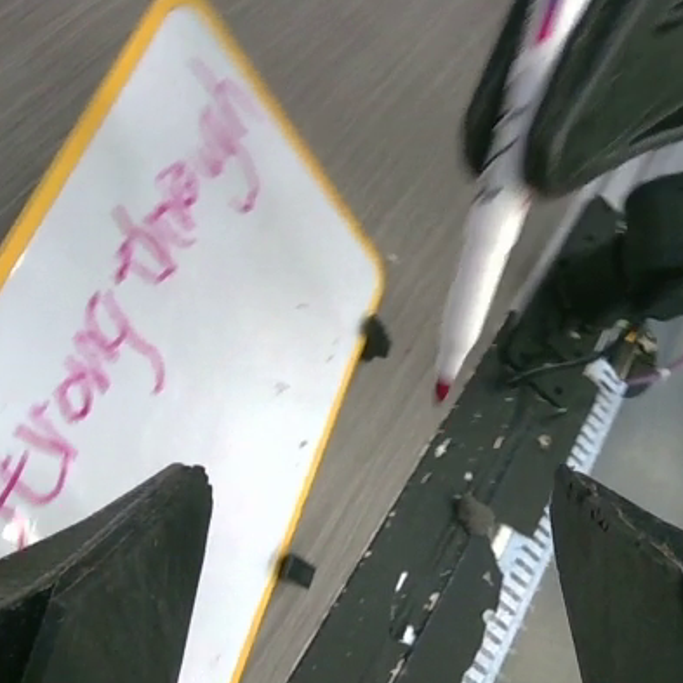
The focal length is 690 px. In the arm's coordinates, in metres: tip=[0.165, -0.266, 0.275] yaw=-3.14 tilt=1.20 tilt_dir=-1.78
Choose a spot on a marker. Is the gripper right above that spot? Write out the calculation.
Marker: at (506, 200)
Going straight down, the gripper lands at: (153, 542)
Offset right in the image ≈ 0.004 m
Offset up in the image ≈ 0.047 m
Image right, in the arm's axes = (cos(yaw), sin(yaw)) = (cos(-3.14), sin(-3.14)) = (-1.000, -0.002)
Image up, in the arm's axes = (-sin(yaw), cos(yaw)) = (0.002, -1.000)
Move = offset right · image right + offset up · image up = 0.004 · (-1.000, -0.002) + 0.047 · (0.002, -1.000) = (-0.004, -0.047) m
Goal = tip + move = (0.165, -0.266) + (-0.004, -0.047) = (0.161, -0.313) m
Distance to move = √((-0.004)² + (-0.047)²) = 0.047 m
Lined up (within 0.02 m)? 0.047 ≥ 0.02, so no
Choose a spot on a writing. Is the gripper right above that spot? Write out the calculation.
Writing: at (32, 471)
Going straight down, the gripper lands at: (153, 542)
Offset right in the image ≈ -0.065 m
Offset up in the image ≈ 0.017 m
Image right, in the arm's axes = (cos(yaw), sin(yaw)) = (cos(-3.14), sin(-3.14)) = (-1.000, -0.002)
Image up, in the arm's axes = (-sin(yaw), cos(yaw)) = (0.002, -1.000)
Move = offset right · image right + offset up · image up = -0.065 · (-1.000, -0.002) + 0.017 · (0.002, -1.000) = (0.065, -0.017) m
Goal = tip + move = (0.165, -0.266) + (0.065, -0.017) = (0.230, -0.283) m
Distance to move = √(0.065² + (-0.017)²) = 0.067 m
Lined up (within 0.02 m)? 0.067 ≥ 0.02, so no
